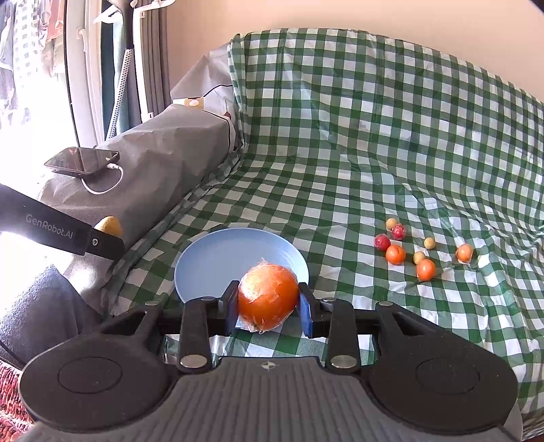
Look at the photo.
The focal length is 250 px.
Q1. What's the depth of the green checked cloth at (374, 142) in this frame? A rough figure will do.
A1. 648 millimetres or so.

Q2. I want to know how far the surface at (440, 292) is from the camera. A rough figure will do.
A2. About 365 millimetres.

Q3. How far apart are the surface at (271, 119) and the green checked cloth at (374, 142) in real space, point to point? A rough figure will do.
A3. Around 306 millimetres.

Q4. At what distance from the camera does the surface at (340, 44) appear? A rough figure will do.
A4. The surface at (340, 44) sits about 574 millimetres away.

